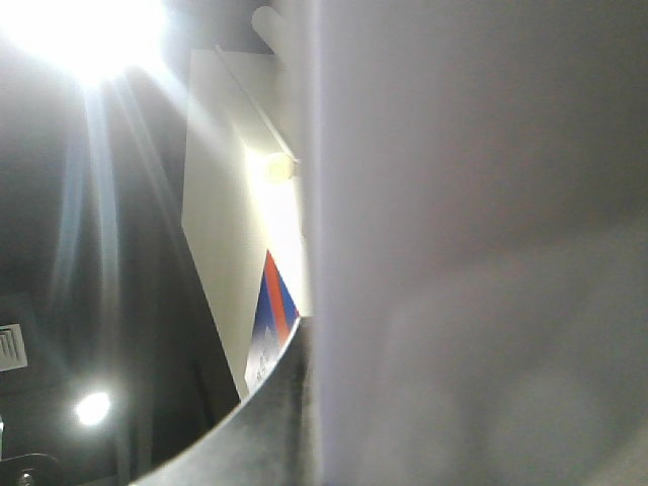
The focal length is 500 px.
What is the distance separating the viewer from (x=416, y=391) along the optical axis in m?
0.068

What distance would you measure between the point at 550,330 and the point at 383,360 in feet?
0.088

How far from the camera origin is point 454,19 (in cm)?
6.0

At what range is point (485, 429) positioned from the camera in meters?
0.072

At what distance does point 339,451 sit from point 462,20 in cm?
5.6

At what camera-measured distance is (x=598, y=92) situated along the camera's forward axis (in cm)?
6.9

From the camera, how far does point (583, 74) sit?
6.7 centimetres

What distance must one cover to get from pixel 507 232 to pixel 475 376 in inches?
0.84

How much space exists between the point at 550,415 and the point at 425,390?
2.1cm

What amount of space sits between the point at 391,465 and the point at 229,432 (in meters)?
0.023

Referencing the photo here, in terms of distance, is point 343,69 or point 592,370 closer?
point 343,69

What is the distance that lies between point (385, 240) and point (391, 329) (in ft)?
0.042

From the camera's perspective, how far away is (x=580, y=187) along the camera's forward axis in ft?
0.242

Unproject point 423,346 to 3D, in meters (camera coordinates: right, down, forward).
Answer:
(0.014, 0.017, 0.069)

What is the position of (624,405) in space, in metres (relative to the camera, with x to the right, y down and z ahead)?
(0.046, 0.028, 0.078)

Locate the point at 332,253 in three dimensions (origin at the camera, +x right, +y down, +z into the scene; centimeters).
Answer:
(0.1, 0.3, 6.2)

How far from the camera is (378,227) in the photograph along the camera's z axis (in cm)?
6.2

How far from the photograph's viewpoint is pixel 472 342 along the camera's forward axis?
7.2 cm

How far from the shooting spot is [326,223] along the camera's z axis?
61mm
